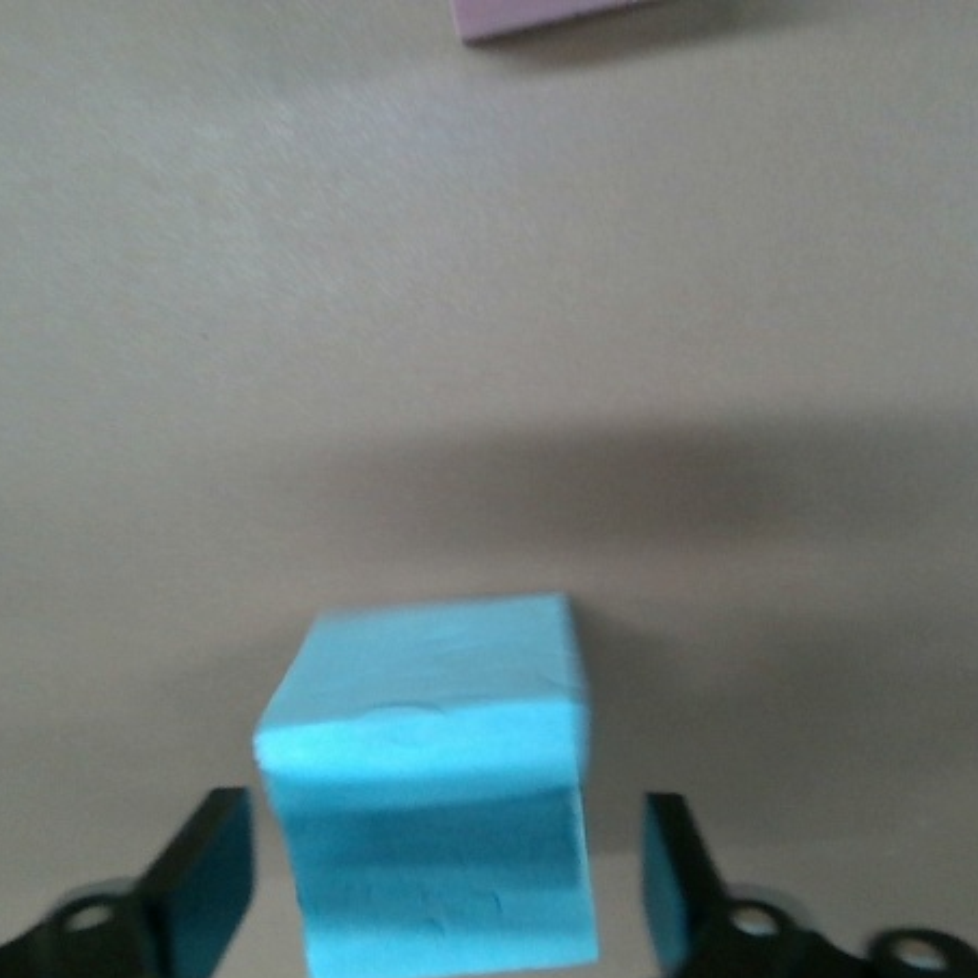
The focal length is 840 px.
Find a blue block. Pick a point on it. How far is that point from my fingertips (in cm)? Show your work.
Where the fingertips would meet: pixel (453, 825), depth: about 16.4 cm
Blue block: pixel (424, 728), depth: about 16.2 cm
Forward = object depth - fingertip depth = 16.2 - 16.4 = -0.2 cm
Right of the fingertips: about -0.6 cm
Down from the fingertips: about -2.0 cm
Straight-line distance = sqrt(forward^2 + right^2 + down^2) = sqrt((-0.2)^2 + (-0.6)^2 + (-2.0)^2) = 2.1 cm
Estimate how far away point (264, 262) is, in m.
0.199
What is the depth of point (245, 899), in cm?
14.9
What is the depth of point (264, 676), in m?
0.223
